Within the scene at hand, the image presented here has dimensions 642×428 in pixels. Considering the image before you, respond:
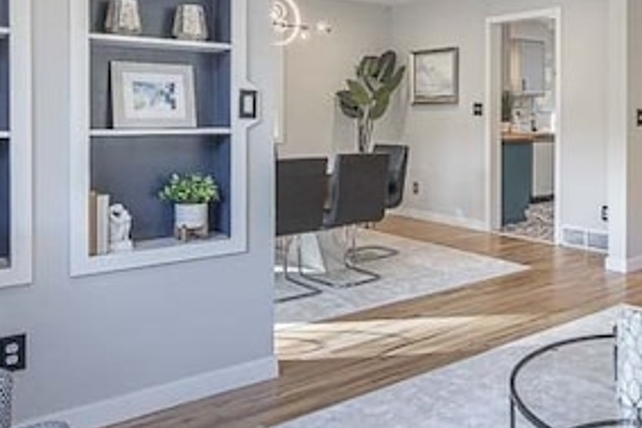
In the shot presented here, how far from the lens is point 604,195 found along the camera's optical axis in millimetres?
5496

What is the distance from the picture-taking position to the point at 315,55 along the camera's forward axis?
7.23m

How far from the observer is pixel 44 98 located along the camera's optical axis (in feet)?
8.83

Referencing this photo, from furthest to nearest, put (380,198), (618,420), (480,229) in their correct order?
(480,229) → (380,198) → (618,420)

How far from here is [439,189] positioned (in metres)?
7.27

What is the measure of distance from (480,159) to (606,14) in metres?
1.96

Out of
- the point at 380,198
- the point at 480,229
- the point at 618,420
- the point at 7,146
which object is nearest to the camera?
the point at 618,420

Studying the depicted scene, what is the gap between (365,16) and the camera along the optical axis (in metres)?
7.49

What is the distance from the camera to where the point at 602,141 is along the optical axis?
5515 millimetres

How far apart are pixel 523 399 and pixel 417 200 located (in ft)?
18.7

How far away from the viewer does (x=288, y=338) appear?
3.81m

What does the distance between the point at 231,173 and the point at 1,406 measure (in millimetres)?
1459

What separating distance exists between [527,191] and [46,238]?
539cm

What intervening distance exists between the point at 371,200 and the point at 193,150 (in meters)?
1.98

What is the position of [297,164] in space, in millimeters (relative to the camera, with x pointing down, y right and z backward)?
(-327, -129, -4478)

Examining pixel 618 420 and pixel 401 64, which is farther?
pixel 401 64

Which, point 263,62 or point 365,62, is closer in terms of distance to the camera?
point 263,62

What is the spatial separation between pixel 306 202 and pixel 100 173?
68.6 inches

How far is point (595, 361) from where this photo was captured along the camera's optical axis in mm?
2264

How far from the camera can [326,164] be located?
15.1 ft

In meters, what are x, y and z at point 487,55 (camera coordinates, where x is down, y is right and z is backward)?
(-1.54, 1.61, -6.40)

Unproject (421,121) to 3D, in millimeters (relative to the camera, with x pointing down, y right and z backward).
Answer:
(-1014, 1103, -7369)
